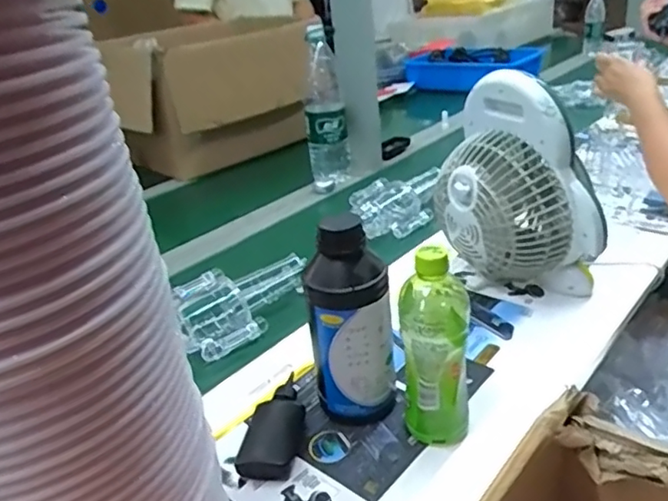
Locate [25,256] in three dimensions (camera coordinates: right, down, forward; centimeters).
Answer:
(-14.6, 0.3, 27.8)

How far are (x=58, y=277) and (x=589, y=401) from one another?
478mm

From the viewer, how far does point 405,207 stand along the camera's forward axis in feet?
3.616

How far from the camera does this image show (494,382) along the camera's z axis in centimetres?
67.6

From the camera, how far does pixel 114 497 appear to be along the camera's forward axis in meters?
0.352

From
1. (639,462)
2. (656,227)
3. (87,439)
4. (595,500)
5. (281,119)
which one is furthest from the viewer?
(281,119)

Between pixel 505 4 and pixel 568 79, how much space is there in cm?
94.1

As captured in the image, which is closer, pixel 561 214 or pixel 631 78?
pixel 561 214

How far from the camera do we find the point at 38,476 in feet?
1.044

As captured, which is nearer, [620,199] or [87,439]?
[87,439]

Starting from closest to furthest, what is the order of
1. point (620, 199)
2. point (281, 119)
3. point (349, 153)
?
point (620, 199) → point (349, 153) → point (281, 119)

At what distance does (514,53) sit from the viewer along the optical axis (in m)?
1.905

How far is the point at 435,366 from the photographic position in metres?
0.547

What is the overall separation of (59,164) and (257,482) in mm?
398

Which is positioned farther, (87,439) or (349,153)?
(349,153)

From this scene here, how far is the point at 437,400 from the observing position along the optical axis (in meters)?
0.571

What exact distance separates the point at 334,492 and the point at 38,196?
1.326 ft

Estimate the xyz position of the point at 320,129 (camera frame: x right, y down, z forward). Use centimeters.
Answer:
(-2.8, -25.3, 123.0)

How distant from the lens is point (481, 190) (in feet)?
2.438

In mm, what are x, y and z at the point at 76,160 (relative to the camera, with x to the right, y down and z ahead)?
(-128, -44, 291)

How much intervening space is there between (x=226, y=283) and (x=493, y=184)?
38.8cm

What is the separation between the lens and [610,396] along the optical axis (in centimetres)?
70.8

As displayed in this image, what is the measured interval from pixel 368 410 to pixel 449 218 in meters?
0.313
